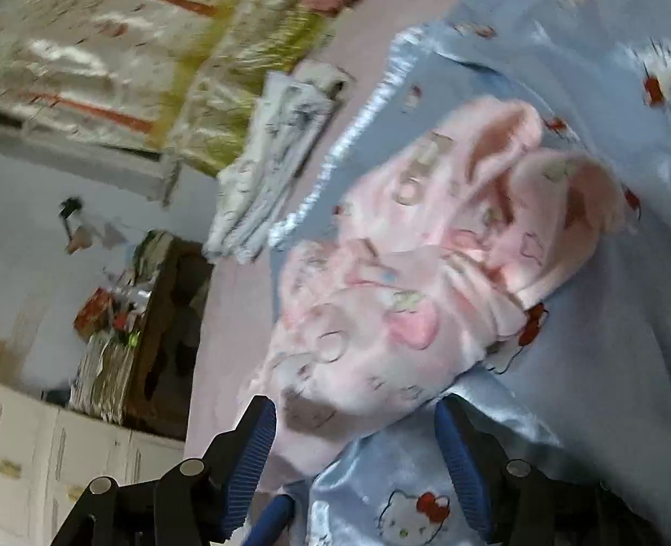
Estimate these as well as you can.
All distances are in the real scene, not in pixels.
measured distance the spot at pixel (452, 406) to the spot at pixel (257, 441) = 6.1cm
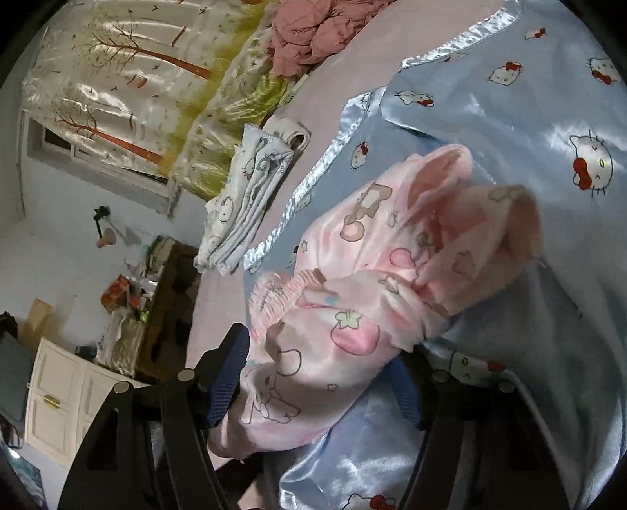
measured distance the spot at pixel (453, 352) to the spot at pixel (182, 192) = 150.2cm
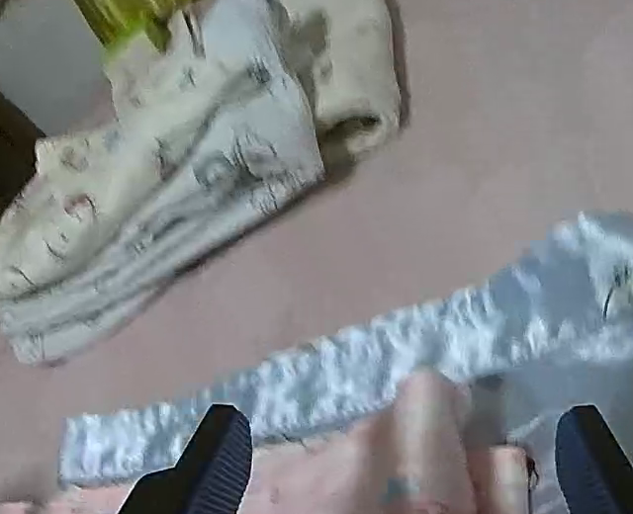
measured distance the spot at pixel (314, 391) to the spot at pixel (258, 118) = 14.5cm
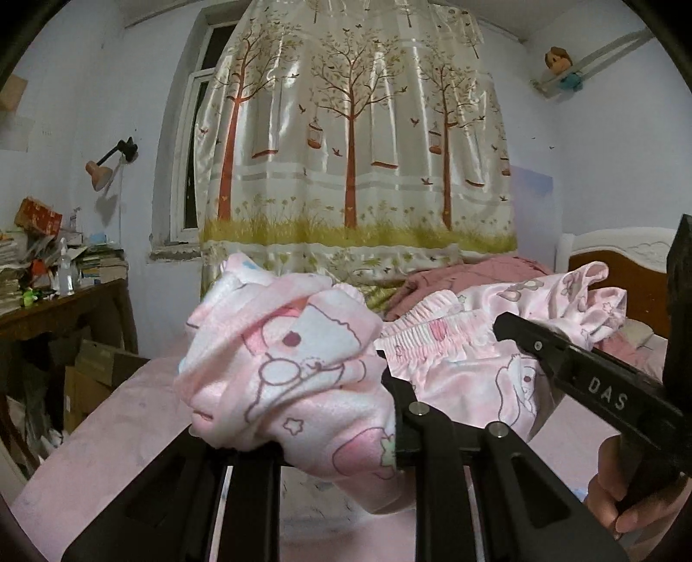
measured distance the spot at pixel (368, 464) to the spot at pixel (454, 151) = 130.8cm
